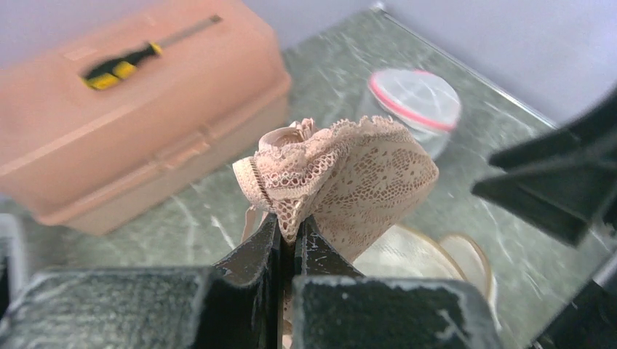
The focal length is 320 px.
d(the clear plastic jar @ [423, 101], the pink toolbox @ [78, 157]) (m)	0.474
